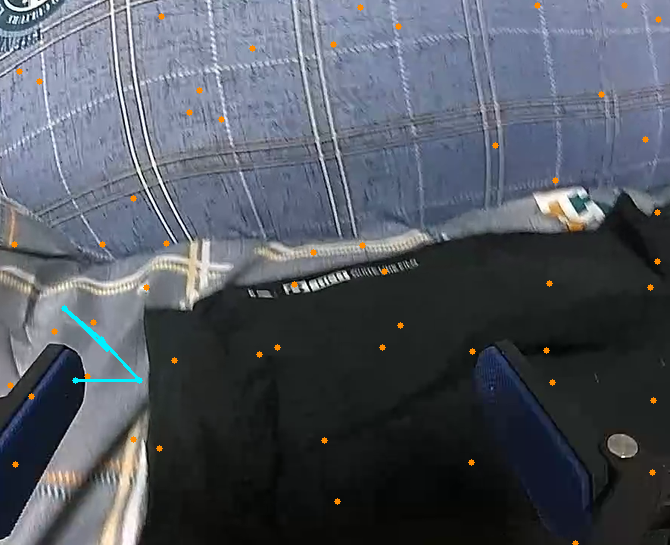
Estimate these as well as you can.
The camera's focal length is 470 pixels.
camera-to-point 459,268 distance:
34.0 cm.
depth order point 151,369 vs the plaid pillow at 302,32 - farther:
The plaid pillow at 302,32.
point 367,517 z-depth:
20.9 cm.
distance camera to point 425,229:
42.2 cm.
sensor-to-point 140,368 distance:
28.1 cm.
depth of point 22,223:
34.7 cm.
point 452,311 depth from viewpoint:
29.1 cm.
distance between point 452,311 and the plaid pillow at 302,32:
24.7 cm.
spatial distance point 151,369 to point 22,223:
20.8 cm.
